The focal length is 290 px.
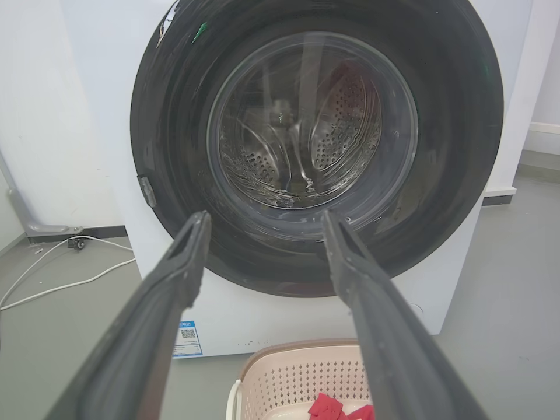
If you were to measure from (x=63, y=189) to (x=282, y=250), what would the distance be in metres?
1.02

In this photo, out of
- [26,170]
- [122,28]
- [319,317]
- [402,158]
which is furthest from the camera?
[26,170]

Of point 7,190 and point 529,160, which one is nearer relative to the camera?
point 7,190

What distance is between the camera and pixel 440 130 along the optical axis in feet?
1.28

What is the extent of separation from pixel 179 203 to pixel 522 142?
1.36 meters

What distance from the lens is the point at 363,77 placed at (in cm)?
41.4

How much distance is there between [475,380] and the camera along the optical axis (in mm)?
601

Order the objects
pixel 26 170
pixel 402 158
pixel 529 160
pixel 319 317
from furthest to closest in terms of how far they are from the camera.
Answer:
1. pixel 529 160
2. pixel 26 170
3. pixel 319 317
4. pixel 402 158

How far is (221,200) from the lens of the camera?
0.47 meters

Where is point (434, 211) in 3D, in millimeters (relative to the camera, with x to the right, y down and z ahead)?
(232, 2, 435)

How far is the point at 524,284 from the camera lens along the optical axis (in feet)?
2.72

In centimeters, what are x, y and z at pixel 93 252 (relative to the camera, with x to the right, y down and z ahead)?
(-72.7, 16.5, 108.8)

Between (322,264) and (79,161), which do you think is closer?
(322,264)

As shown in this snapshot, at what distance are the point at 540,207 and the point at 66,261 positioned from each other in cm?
191.5

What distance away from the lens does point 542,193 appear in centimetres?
129.8

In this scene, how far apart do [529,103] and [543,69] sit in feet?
0.41

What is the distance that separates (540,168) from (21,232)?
249.6 cm

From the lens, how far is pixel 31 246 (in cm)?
114.9

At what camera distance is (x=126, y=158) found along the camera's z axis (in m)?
0.41

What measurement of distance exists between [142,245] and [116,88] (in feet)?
0.84

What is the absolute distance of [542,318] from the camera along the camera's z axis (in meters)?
0.72

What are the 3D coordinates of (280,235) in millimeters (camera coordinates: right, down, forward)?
(1, 44, 499)

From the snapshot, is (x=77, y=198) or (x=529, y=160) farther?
(x=529, y=160)
